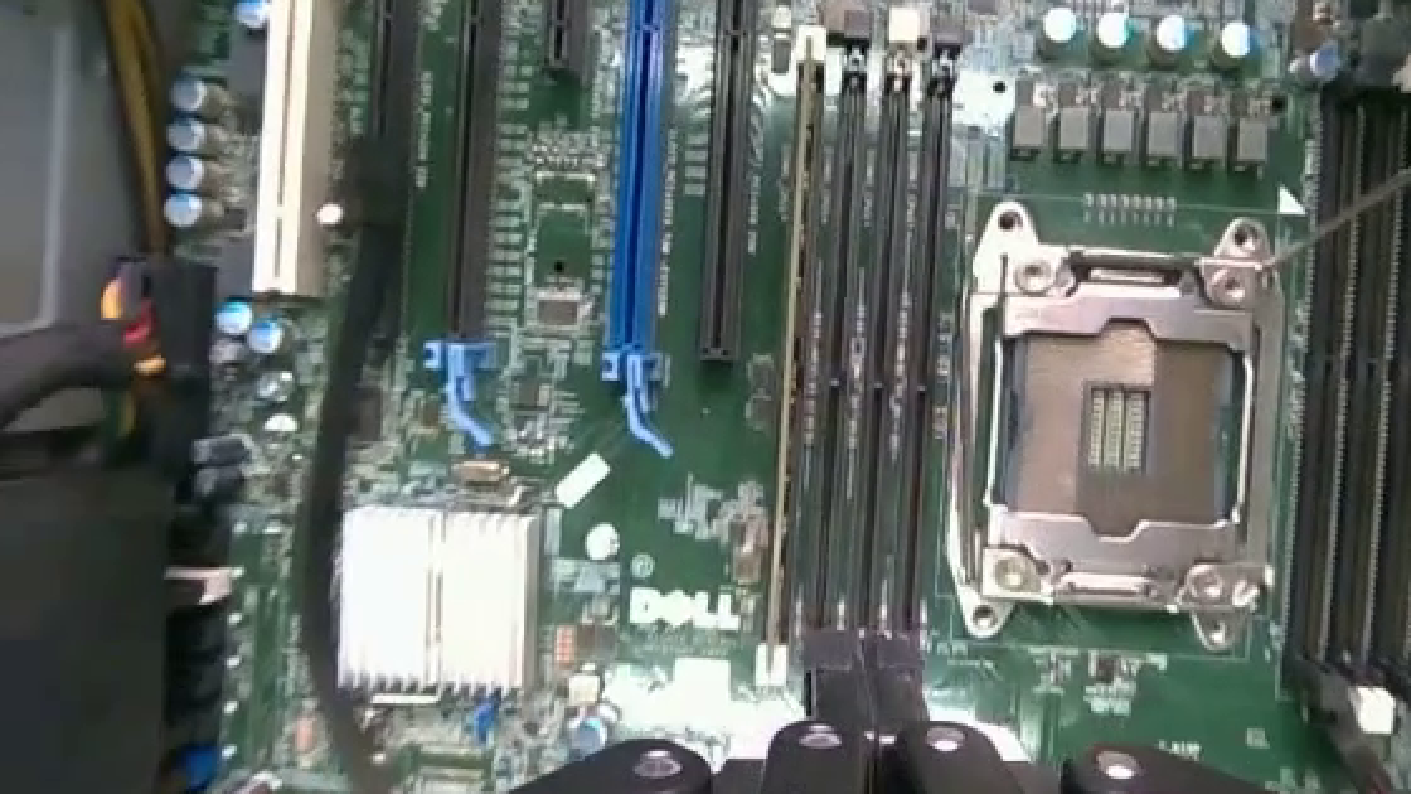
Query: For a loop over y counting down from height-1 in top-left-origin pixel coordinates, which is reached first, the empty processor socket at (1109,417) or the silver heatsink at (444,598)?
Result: the silver heatsink
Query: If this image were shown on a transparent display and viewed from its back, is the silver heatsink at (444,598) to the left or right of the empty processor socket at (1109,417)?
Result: right
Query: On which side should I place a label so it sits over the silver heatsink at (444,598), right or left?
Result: left
